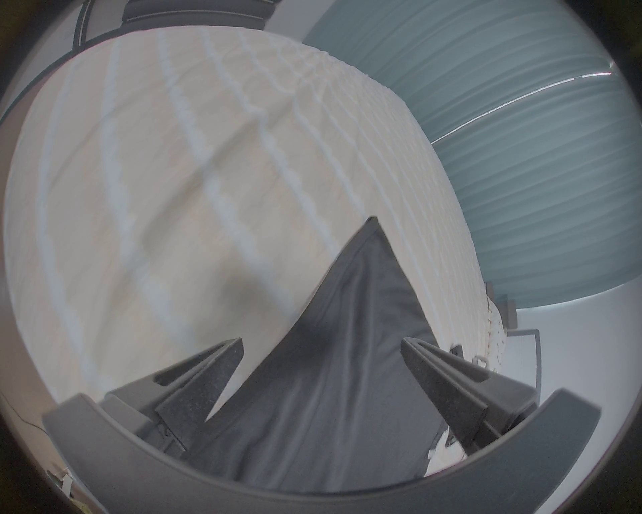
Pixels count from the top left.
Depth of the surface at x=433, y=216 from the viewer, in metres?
About 0.421 metres

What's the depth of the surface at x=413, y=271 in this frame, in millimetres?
About 279 millimetres

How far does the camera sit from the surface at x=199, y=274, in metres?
About 0.107 metres

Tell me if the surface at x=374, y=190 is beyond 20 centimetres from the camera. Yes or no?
Yes

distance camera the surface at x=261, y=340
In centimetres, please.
About 12.3 centimetres

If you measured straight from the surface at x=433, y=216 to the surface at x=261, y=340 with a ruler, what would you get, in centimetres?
About 49.7 centimetres

